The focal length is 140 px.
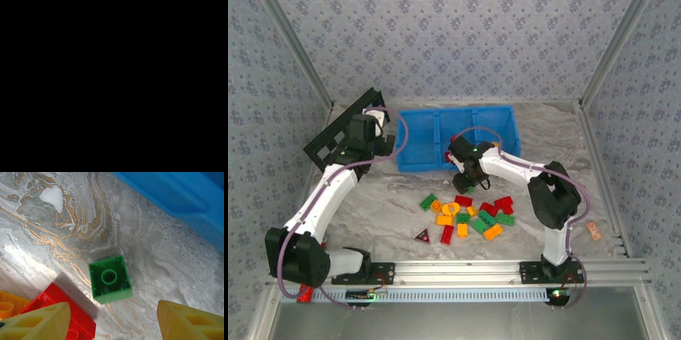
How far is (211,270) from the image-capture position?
138 mm

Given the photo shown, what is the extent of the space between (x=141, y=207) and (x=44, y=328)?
4.40 inches

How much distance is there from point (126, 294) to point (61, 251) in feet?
0.23

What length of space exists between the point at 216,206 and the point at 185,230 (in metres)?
0.06

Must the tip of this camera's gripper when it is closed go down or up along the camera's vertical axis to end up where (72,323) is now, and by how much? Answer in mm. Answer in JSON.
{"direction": "down", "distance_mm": 27}

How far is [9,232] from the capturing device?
0.402ft

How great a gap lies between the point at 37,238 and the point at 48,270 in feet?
0.11

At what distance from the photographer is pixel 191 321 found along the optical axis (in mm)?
71

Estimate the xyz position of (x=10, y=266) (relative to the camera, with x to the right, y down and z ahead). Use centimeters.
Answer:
(-9.8, 0.9, 13.0)

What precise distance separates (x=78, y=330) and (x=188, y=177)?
0.464 feet

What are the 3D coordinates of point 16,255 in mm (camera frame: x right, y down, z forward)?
(-90, 0, 128)

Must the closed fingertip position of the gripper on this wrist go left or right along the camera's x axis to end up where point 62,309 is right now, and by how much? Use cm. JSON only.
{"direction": "left", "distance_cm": 3.1}

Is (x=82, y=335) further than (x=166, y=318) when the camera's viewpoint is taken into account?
Yes

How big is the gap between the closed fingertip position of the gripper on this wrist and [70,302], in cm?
5.9

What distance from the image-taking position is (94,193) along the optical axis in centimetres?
11.7

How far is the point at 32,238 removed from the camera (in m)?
0.12

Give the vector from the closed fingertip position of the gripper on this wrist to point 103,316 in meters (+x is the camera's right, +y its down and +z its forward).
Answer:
(-0.011, 0.030, 0.054)

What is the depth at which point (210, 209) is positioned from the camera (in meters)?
0.07

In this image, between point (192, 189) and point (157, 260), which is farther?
point (157, 260)

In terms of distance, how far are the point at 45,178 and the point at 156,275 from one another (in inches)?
5.25

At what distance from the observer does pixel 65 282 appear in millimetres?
136

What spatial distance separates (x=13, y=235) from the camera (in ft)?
0.41

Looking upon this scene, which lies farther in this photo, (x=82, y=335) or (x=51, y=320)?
(x=82, y=335)

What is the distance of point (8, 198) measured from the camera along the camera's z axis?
0.12m

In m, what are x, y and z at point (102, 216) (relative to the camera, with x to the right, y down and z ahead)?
(-0.009, -0.035, 0.122)
